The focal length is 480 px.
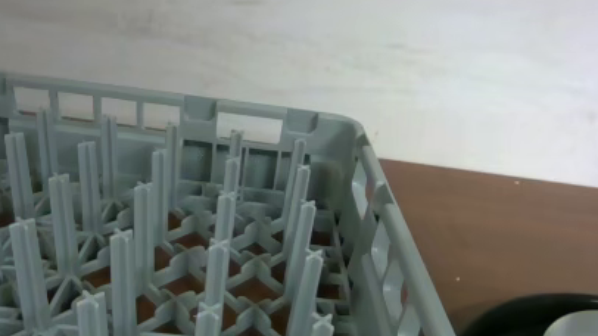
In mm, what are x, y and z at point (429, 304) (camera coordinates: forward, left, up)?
(232, -64, -67)

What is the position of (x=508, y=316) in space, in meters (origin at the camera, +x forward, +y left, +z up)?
(0.365, -0.162, -0.114)

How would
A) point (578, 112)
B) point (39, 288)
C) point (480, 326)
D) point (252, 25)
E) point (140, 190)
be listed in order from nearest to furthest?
point (39, 288)
point (140, 190)
point (480, 326)
point (252, 25)
point (578, 112)

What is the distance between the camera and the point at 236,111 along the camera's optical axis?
0.45 m

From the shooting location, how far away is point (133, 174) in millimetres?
462

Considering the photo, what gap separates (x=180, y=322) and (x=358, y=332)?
0.12m

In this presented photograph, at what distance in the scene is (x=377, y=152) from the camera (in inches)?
25.29

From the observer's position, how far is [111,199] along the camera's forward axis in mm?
421

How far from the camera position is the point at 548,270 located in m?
0.47

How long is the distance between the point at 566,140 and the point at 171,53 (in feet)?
1.70

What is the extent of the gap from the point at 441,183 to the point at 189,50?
0.35 m

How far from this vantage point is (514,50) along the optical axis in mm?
593

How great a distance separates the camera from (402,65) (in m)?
0.60

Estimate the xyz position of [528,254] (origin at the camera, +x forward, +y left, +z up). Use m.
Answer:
(0.485, -0.232, -0.088)

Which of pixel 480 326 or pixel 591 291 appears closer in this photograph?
pixel 480 326

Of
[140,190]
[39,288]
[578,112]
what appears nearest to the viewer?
[39,288]

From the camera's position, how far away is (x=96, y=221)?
381 mm

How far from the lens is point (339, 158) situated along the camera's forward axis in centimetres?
44.6

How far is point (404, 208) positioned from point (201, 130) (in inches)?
9.27

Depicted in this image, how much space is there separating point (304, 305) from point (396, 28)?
1.323 feet

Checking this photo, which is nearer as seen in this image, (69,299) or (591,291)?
(69,299)

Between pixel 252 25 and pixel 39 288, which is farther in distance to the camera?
pixel 252 25

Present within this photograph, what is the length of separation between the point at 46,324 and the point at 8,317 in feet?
0.10
